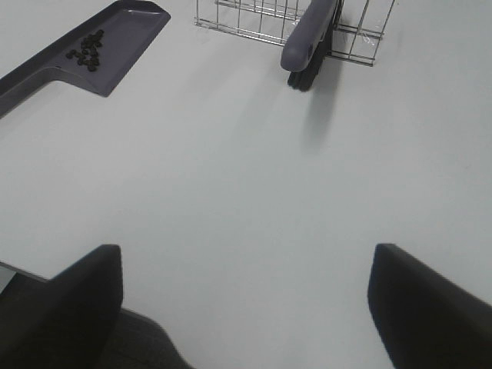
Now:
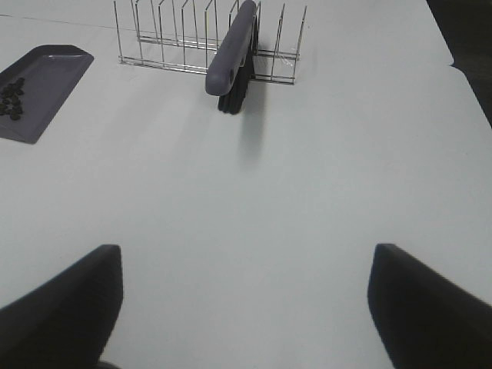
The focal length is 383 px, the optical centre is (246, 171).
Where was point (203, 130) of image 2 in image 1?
[269, 104]
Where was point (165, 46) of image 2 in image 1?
[242, 11]
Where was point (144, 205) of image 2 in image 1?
[202, 172]
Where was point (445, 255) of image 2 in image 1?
out of view
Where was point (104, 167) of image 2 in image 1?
[168, 129]
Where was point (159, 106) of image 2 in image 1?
[229, 73]
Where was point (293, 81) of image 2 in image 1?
[372, 62]
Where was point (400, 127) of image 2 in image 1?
[487, 128]
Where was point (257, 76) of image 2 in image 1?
[333, 53]
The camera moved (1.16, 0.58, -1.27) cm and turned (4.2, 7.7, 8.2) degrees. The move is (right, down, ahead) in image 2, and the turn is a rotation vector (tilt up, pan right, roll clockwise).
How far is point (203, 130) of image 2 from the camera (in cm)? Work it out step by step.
Same point in image 1: (269, 104)
Lens distortion: small
Without the rotation = (269, 104) rotated by (-4.2, -7.7, -8.2) degrees = (210, 134)
Parallax in x = 210 - 203 = 7 px, too small to triangulate
Estimated depth ~ 55.7 cm
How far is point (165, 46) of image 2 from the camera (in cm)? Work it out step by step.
Same point in image 1: (242, 11)
Lens distortion: small
Without the rotation = (242, 11) rotated by (-4.2, -7.7, -8.2) degrees = (170, 47)
Parallax in x = 170 - 165 = 5 px, too small to triangulate
Estimated depth ~ 71.2 cm
